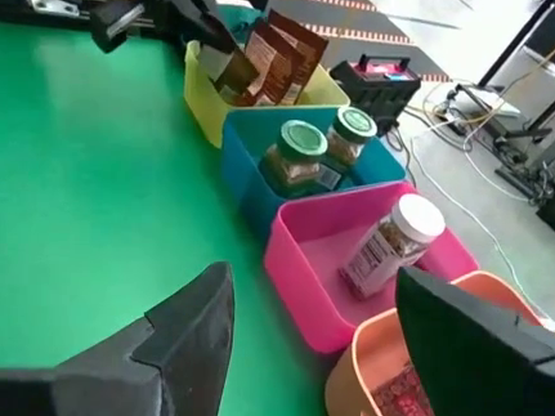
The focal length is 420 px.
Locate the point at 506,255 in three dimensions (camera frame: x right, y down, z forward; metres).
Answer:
(1.142, 0.238, 2.061)

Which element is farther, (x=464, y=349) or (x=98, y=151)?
(x=98, y=151)

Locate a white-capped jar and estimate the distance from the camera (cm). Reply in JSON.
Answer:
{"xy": [392, 245], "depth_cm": 36.7}

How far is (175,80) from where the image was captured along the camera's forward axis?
542mm

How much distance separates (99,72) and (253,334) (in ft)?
1.178

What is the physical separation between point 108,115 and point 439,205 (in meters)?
1.968

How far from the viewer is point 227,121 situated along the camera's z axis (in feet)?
1.376

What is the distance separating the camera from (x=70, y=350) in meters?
0.292

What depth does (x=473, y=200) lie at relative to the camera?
2.292m

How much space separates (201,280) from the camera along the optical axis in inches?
3.80

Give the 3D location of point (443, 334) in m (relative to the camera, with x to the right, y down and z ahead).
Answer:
(0.032, 0.025, 0.081)

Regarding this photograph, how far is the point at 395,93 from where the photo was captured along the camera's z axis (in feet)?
6.756

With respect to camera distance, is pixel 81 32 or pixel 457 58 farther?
pixel 457 58

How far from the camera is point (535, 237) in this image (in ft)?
7.439

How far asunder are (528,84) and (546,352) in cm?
359.7

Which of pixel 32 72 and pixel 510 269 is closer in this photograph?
pixel 32 72

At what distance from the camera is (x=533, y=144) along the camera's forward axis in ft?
9.745

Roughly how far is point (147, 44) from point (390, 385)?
0.514 m
